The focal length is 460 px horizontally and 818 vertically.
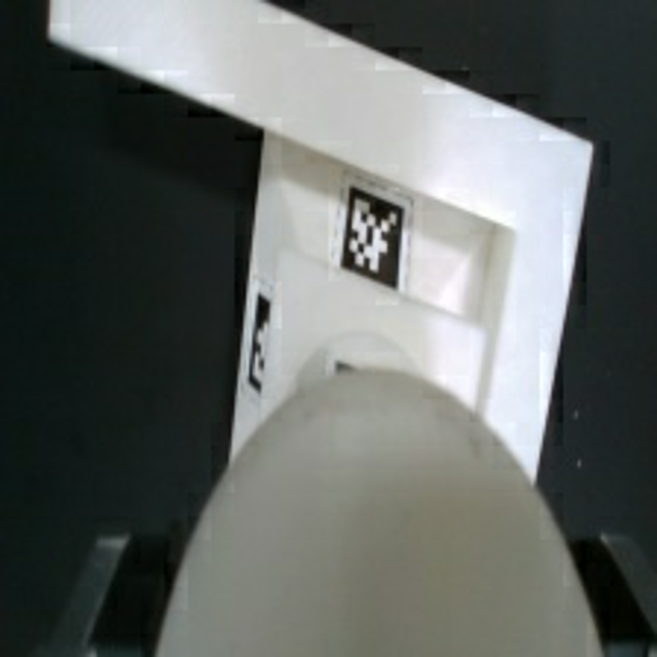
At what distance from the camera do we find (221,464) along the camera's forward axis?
192 mm

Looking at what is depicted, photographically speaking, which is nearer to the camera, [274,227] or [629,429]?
[274,227]

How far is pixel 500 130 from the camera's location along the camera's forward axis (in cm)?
14.8

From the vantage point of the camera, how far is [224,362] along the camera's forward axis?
187 mm

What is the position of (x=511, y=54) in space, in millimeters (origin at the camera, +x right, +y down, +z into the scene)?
(67, -57, 174)

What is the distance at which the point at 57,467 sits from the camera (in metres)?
0.192

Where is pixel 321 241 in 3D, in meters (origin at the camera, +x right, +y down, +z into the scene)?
(-0.004, -0.016, 0.161)

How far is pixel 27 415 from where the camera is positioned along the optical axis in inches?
7.47

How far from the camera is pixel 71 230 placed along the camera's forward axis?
18.1 centimetres

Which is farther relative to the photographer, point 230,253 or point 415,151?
point 230,253

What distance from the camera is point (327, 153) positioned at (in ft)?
0.488

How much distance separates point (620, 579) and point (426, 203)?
0.099 m

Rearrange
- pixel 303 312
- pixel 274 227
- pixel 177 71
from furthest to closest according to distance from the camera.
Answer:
pixel 274 227 → pixel 177 71 → pixel 303 312

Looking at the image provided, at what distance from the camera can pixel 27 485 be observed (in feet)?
0.634

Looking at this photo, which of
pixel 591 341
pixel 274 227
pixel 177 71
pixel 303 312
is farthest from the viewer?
pixel 591 341

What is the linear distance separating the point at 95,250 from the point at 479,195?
14.4 centimetres

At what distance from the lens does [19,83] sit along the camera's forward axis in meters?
0.175

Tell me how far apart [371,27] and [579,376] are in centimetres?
11.4

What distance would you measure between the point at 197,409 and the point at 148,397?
0.066 ft

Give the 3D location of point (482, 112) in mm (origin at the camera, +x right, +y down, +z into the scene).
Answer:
(47, -38, 147)

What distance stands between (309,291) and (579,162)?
94 millimetres

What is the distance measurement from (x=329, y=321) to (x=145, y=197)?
0.097 m
